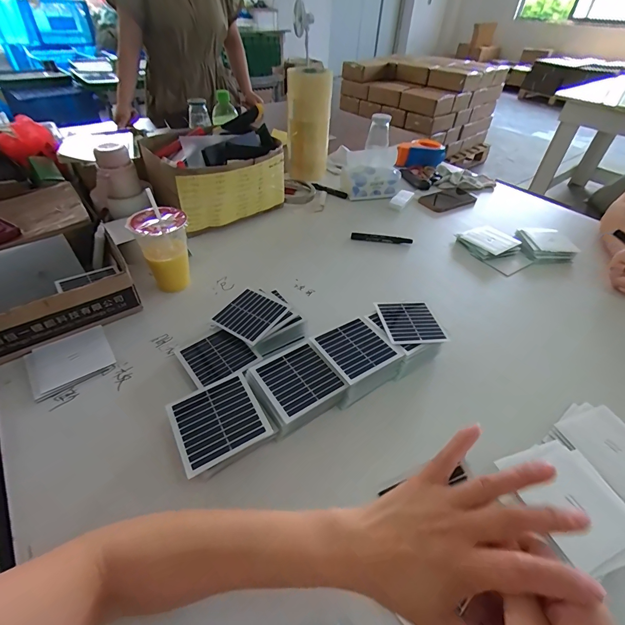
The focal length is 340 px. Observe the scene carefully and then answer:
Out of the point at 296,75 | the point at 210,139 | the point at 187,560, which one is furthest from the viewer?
the point at 296,75

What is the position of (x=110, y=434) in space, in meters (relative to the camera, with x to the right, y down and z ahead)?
(-0.251, 0.151, 0.422)

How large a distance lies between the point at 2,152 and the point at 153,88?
716 mm

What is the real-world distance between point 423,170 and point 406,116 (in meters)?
1.79

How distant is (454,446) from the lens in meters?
0.28

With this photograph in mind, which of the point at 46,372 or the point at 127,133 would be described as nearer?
the point at 46,372

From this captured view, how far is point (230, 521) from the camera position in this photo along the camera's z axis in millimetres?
272

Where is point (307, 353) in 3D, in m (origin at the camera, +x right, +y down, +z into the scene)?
(-0.006, 0.054, 0.444)

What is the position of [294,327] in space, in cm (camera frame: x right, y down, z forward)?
(-2.6, 2.2, 50.2)

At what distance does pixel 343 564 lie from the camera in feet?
0.82

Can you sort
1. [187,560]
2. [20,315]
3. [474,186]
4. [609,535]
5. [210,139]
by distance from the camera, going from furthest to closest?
[474,186], [210,139], [20,315], [609,535], [187,560]

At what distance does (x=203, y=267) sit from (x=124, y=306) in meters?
0.17

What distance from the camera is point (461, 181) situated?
0.94 m

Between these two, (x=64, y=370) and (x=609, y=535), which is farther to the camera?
(x=64, y=370)

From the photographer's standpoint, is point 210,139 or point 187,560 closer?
point 187,560

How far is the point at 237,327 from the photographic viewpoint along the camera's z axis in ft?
1.62

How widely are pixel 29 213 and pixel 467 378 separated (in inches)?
33.97

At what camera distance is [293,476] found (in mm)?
531

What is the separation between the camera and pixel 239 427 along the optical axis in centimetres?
36.3

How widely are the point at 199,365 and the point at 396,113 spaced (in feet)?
8.62

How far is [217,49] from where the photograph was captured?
1275 mm

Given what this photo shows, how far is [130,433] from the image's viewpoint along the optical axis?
42.5 centimetres

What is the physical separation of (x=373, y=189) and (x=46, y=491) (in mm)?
838
